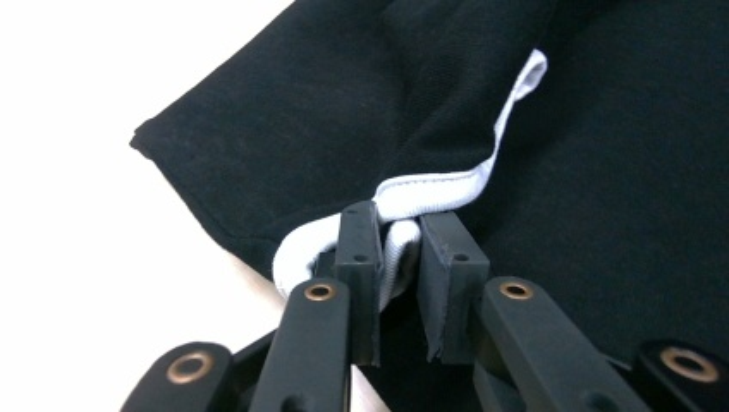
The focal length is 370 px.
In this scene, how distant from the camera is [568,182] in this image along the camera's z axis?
12.5 centimetres

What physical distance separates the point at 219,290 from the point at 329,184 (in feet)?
0.18

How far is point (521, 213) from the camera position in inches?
4.74

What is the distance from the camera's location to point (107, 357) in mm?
127

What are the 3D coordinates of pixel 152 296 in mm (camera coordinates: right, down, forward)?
(-79, 33, 138)

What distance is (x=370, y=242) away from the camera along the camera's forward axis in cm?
8.2

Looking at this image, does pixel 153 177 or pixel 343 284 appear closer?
pixel 343 284

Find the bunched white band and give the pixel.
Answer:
[447,184]

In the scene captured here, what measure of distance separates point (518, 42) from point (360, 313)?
0.09 m

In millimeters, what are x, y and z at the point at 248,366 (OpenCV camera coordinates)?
(-20, 27, 63)

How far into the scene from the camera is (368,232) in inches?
3.37

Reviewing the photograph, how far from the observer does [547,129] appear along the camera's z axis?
0.14m

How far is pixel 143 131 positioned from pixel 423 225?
0.14 m

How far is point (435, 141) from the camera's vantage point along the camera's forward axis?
105 mm

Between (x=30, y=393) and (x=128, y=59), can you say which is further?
(x=128, y=59)

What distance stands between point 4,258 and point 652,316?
231 millimetres

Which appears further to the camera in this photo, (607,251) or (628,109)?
(628,109)

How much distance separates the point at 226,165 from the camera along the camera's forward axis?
152 mm
